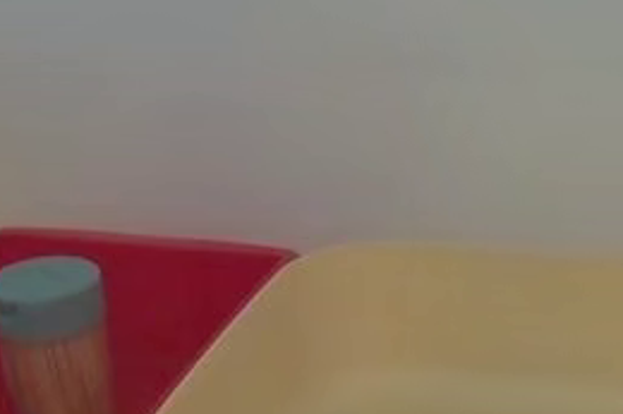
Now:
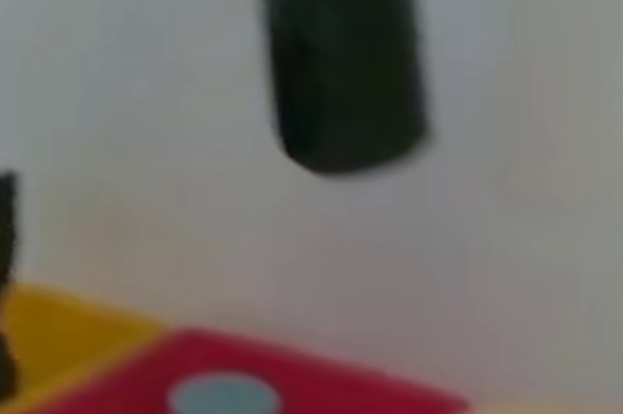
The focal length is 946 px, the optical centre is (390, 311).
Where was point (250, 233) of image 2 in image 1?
[53, 117]
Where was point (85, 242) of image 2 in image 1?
out of view
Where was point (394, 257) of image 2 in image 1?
[205, 121]
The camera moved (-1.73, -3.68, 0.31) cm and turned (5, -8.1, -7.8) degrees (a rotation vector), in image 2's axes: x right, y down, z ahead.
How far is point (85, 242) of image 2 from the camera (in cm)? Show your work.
Same point in image 1: out of view, so can't triangulate
Depth by eye ≈ 62.4 cm
